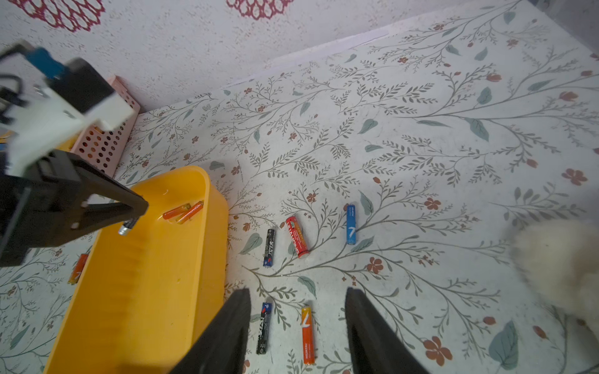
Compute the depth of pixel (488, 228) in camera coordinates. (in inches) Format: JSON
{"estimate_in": 8.1}

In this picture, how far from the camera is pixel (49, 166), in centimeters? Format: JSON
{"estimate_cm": 16.4}

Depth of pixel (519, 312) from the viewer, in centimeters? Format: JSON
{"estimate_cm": 17.1}

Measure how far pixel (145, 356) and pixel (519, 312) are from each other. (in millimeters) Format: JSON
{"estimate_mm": 376}

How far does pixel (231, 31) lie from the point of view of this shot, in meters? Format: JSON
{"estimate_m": 0.430}

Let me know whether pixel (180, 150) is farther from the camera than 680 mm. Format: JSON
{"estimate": false}

